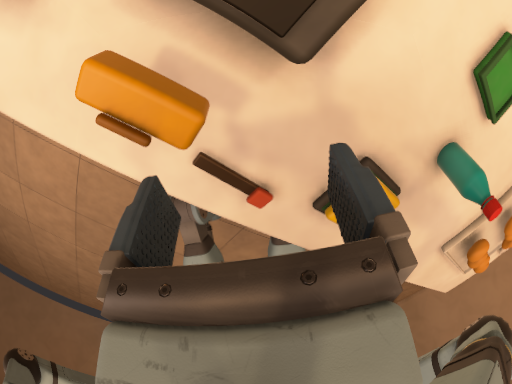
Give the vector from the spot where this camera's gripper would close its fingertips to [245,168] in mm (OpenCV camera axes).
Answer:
(-7, -25, 155)

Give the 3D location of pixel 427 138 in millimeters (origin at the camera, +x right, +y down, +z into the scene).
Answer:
(244, -76, 262)

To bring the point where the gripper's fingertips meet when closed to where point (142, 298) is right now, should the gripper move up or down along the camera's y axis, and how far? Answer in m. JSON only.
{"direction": "down", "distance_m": 0.038}

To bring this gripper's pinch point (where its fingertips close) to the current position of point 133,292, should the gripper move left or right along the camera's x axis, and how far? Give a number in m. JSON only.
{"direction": "left", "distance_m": 0.034}

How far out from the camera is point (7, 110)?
0.576ft

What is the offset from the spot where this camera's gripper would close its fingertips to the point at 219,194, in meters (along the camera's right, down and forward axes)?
(-0.044, 0.008, 0.183)

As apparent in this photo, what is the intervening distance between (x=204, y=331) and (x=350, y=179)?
8.0cm

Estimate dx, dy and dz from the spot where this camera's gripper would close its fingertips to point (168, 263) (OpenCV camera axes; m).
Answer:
(-0.043, 0.044, -0.013)

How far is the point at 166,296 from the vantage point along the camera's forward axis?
0.203 ft

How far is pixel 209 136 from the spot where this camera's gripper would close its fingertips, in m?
0.141

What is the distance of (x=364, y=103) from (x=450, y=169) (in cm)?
17.7

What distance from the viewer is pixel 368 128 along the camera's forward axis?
9.93 inches

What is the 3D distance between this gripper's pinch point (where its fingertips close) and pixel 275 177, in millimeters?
171

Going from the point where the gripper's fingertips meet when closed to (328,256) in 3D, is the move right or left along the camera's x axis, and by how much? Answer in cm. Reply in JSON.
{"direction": "right", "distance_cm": 2.7}

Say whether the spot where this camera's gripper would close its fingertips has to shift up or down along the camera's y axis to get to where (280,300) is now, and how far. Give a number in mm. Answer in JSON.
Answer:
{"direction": "down", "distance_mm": 33}

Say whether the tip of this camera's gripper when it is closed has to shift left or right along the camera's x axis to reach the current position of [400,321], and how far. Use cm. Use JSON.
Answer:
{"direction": "right", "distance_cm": 4.2}

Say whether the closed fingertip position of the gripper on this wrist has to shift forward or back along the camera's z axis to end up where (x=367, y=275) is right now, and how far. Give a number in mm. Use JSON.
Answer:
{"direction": "back", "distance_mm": 75}

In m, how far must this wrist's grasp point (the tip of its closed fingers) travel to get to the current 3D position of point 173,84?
0.081

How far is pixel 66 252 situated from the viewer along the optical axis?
1860 mm

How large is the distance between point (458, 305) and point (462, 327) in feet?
1.468
